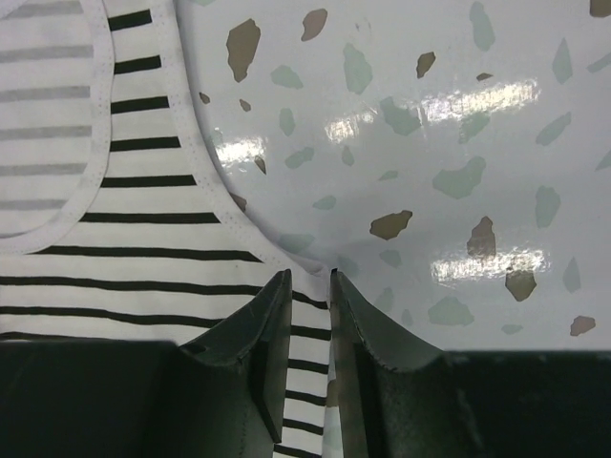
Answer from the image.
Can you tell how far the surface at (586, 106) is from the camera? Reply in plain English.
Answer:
The depth is 14.2 cm.
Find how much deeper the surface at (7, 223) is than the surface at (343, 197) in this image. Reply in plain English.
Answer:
About 3.7 cm.
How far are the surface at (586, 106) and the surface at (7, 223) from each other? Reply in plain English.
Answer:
28.5 cm or so.
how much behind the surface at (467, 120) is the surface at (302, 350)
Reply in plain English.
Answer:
Close to 3.9 cm.
